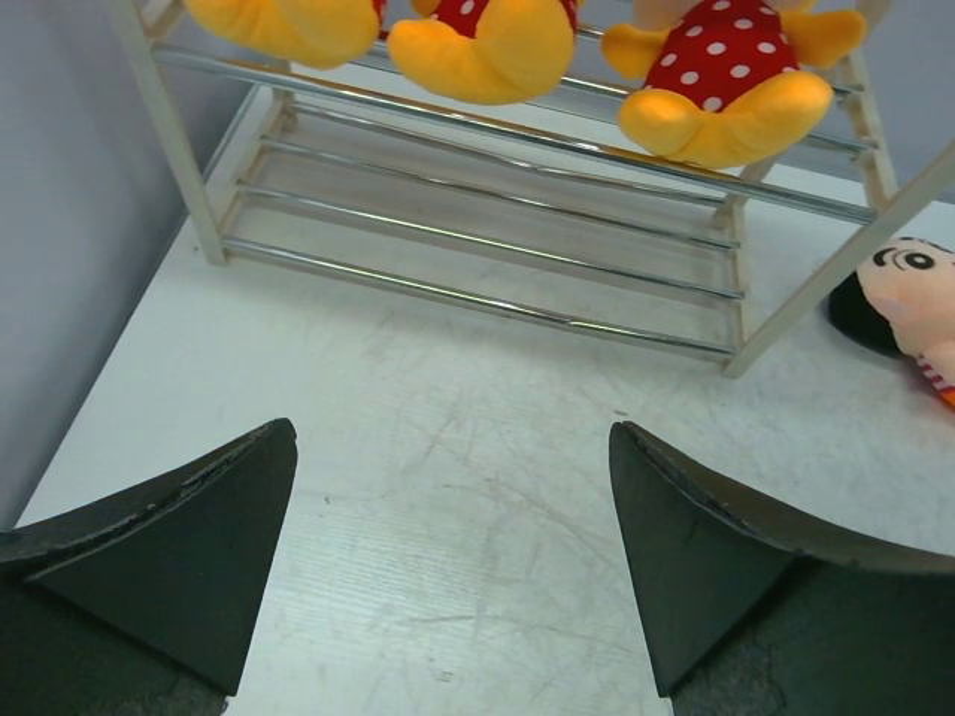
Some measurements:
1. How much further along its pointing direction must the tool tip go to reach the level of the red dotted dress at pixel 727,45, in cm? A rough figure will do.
The red dotted dress at pixel 727,45: 24 centimeters.
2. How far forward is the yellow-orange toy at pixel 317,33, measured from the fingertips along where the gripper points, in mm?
Around 230 millimeters forward.
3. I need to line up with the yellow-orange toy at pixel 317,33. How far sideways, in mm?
It comes to 77 millimeters to the left.
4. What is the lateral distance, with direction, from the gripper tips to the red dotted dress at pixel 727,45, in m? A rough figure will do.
Looks like 0.13 meters to the right.
